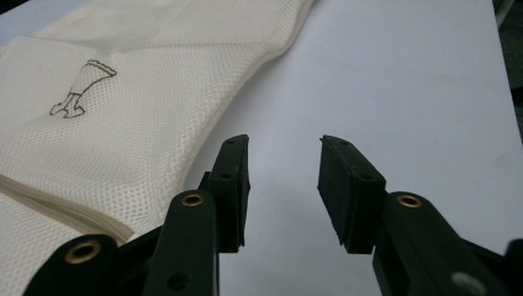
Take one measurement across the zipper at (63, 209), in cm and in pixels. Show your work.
True size ~ 1.3 cm
Opposite edges: (59, 220), (67, 201)
Size in pixels = sqrt((67 - 59)**2 + (220 - 201)**2) = 21 px
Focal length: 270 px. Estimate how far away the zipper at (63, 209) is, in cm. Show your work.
Distance from the camera = focal length * true size / size in pixels = 270 * 1.3 / 21 = 16.7 cm
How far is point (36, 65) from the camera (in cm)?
31.7
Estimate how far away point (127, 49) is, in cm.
29.3
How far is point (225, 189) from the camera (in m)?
0.074
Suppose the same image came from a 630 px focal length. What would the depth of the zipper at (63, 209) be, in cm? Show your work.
Distance from the camera = focal length * true size / size in pixels = 630 * 1.3 / 21 = 39.0 cm
